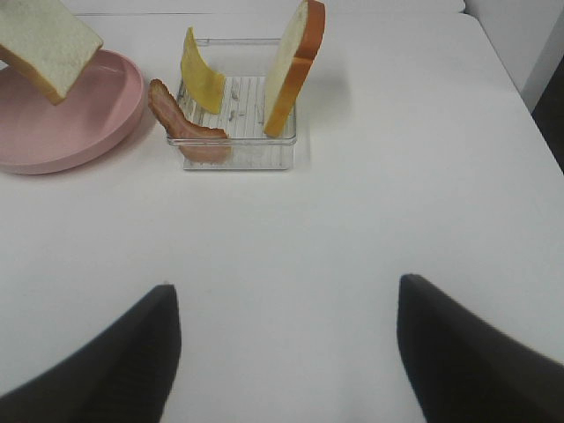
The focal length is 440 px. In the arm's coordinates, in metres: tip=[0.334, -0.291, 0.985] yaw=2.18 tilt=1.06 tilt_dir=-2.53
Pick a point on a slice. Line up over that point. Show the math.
Slice: pixel (302, 37)
Spot straight below the gripper: below the image
Offset right in the image: about 0.024 m
Offset up in the image: about 0.312 m
Image right, in the arm's axes = (cos(yaw), sin(yaw)) = (cos(2.18), sin(2.18)) = (-0.572, 0.820)
Image up, in the arm's axes = (-sin(yaw), cos(yaw)) = (-0.820, -0.572)
Move = offset right * image right + offset up * image up = 0.024 * (-0.572, 0.820) + 0.312 * (-0.820, -0.572) = (-0.270, -0.159) m
Target = tip + move = (0.334, -0.291) + (-0.270, -0.159) = (0.064, -0.450) m
Distance to move = sqrt((-0.270)^2 + (-0.159)^2) = 0.313 m
Lined up before the move (within 0.02 m)? 0.313 >= 0.02, so no
